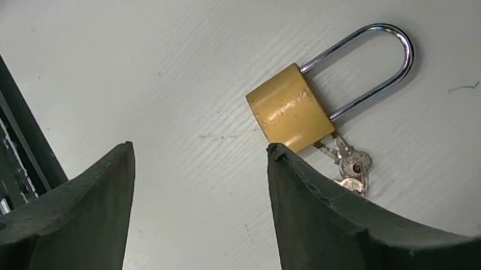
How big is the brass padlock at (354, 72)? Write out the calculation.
True size ~ 11.4 cm
Edge pixels: (262, 129), (409, 39)
Size in pixels = sqrt((409 - 262)**2 + (129 - 39)**2) = 172 px
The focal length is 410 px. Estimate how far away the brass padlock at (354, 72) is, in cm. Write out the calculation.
Depth = focal length * true size / size in pixels = 410 * 11.4 / 172 = 27.2 cm
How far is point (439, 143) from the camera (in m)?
0.252
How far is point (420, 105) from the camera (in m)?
0.259
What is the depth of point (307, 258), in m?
0.091
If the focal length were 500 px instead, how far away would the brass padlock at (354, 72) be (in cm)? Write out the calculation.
Depth = focal length * true size / size in pixels = 500 * 11.4 / 172 = 33.1 cm
